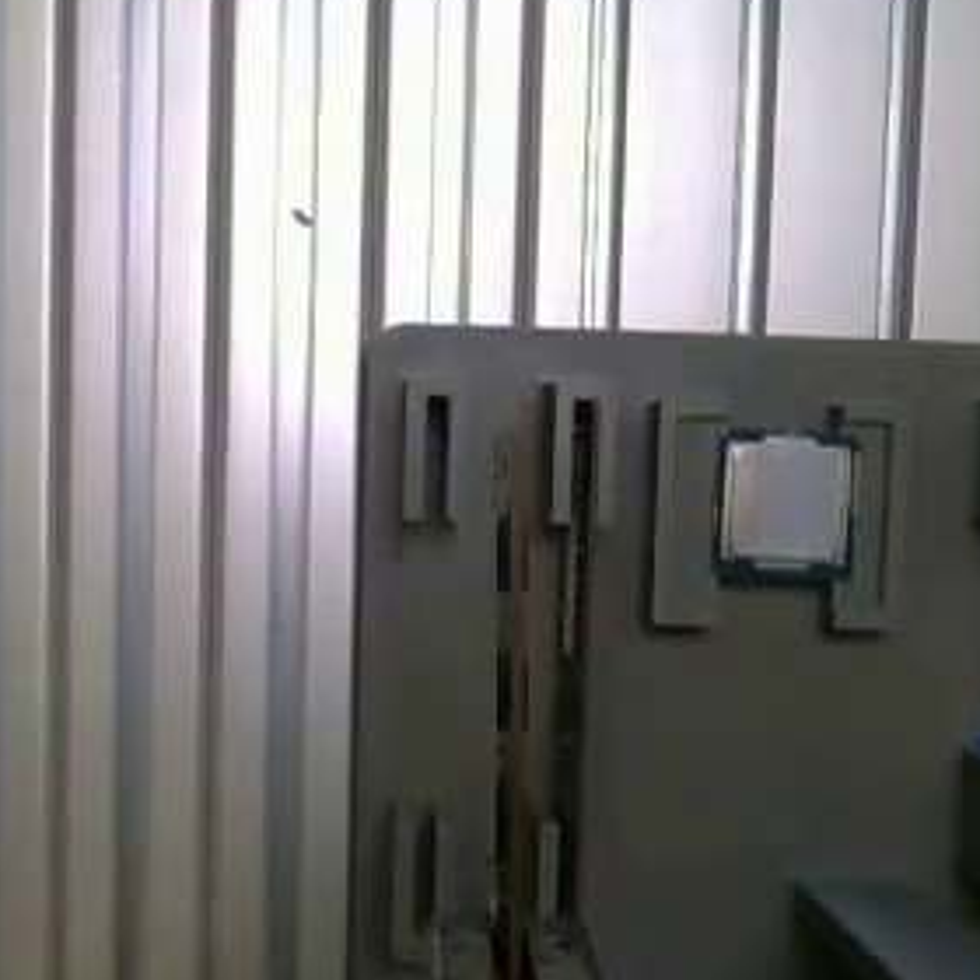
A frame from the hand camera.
In a per-half count of items, which half's total, left or right, does the grey fixture seen at x=684, y=778 not add to?
left
After mirroring the image left-to-right, is the grey fixture seen at x=684, y=778 on the left or right side?
left
